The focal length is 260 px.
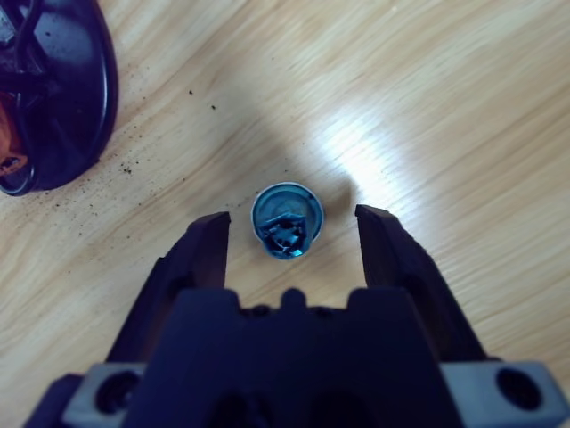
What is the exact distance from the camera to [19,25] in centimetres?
9.6

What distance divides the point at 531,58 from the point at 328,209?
0.344 ft

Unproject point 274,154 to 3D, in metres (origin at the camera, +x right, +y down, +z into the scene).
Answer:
(-0.008, -0.033, 0.124)

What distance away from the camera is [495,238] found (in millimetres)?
133

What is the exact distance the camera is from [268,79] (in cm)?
11.3

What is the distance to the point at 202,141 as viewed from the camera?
0.403 feet

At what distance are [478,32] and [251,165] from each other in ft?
0.356

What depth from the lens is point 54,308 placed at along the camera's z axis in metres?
0.161

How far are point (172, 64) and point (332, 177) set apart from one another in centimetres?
8.5

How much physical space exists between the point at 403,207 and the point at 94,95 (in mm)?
148

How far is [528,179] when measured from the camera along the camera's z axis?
122 millimetres

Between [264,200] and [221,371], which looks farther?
[264,200]

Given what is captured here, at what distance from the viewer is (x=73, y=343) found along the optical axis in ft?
0.561

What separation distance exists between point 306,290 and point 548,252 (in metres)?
0.127

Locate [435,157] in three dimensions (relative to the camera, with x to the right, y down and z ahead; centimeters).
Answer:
(6.6, -3.2, 12.1)

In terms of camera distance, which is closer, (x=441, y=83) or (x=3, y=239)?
(x=441, y=83)

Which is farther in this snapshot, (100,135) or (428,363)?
(100,135)

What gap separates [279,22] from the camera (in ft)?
0.346

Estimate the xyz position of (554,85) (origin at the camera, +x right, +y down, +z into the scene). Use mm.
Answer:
(112, -60, 108)

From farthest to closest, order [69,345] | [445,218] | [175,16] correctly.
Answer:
[69,345]
[445,218]
[175,16]

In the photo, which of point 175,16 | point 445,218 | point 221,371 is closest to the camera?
point 221,371

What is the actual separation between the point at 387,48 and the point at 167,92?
3.74 inches

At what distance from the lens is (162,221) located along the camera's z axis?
0.138 metres
